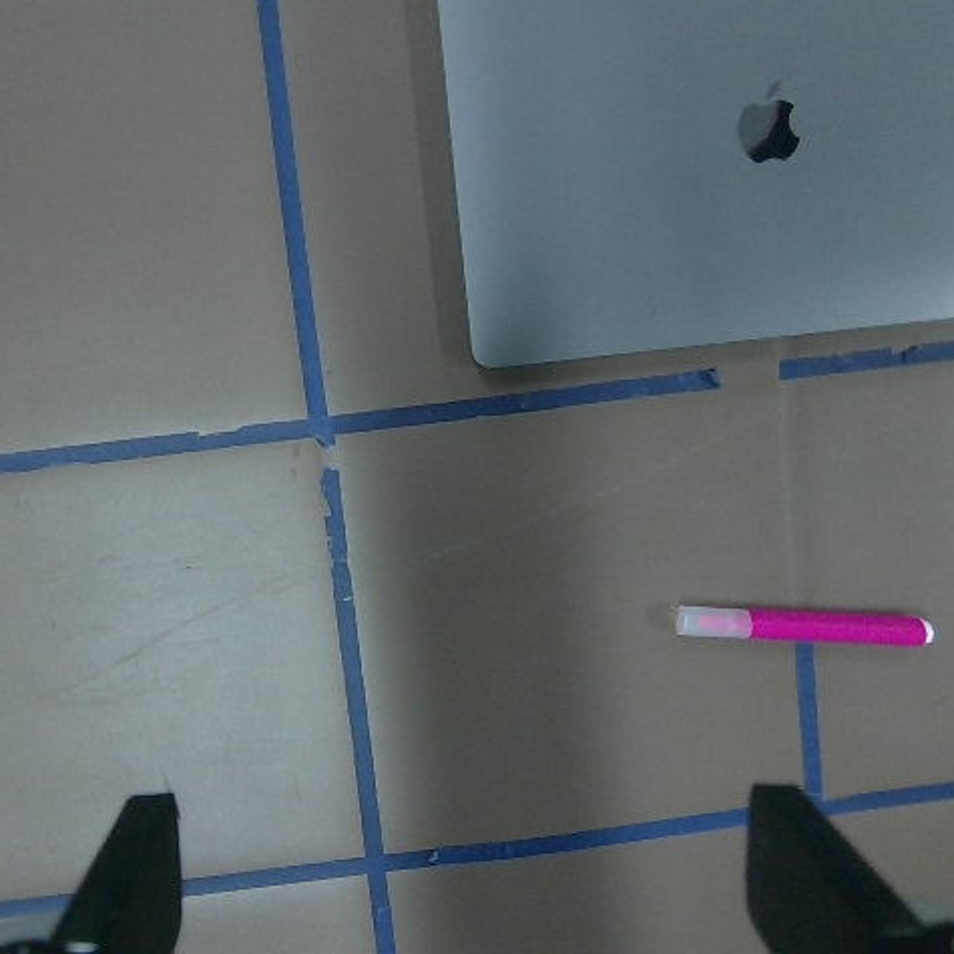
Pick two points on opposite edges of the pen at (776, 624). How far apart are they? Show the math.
True size ≈ 13.5 cm
Edges: (673, 620), (932, 632)
Apparent size = √((932 − 673)² + (632 − 620)²) = 259 px
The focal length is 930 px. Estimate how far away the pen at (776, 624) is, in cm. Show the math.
Depth = focal length × true size / apparent size = 930 × 13.5 / 259 = 48.5 cm
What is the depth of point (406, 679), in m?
0.492
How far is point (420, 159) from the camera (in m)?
0.462
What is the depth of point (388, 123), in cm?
45.9
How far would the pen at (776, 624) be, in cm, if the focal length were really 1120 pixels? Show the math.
Depth = focal length × true size / apparent size = 1120 × 13.5 / 259 = 58.4 cm
